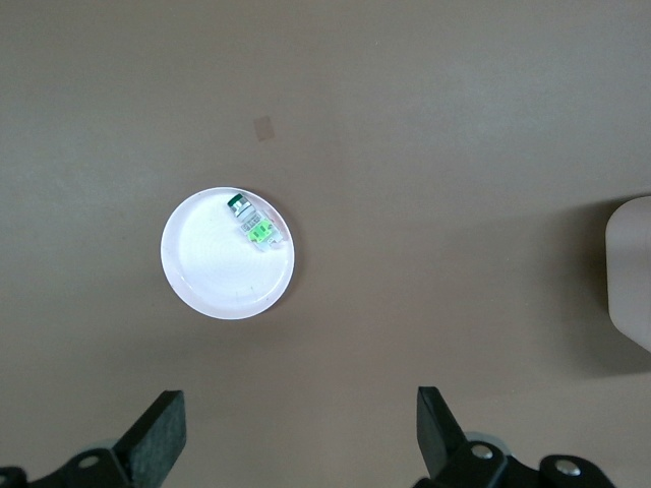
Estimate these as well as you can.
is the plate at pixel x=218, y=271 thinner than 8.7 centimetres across no
